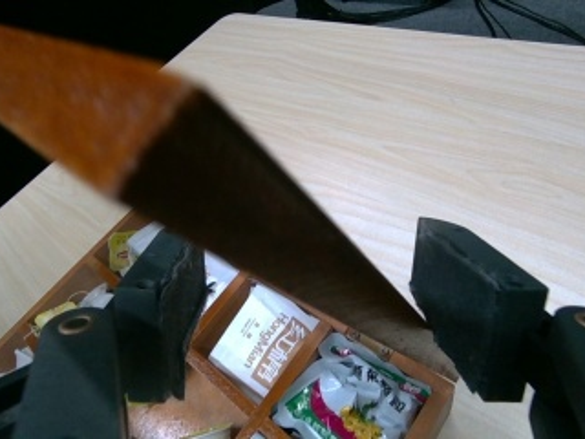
**Question:** Let me know the depth of pixel [265, 328].
[A] 0.164 m
[B] 0.116 m
[C] 0.233 m
**Answer:** C

**Question:** Depth to pixel [425, 33], please.
[A] 0.688 m
[B] 0.431 m
**Answer:** B

**Question:** Estimate how far from the lens pixel [410, 169] is.
[A] 0.194 m
[B] 0.327 m
**Answer:** B

